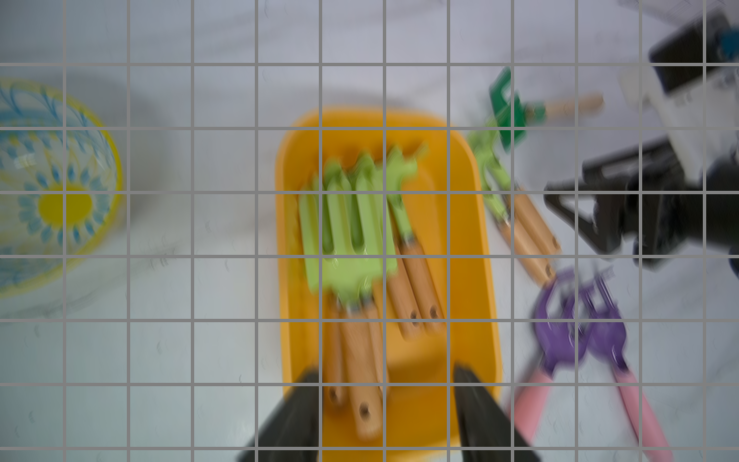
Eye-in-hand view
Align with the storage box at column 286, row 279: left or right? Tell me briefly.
Going by the photo, left.
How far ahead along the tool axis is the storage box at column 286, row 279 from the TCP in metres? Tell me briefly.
It's 0.079 m.
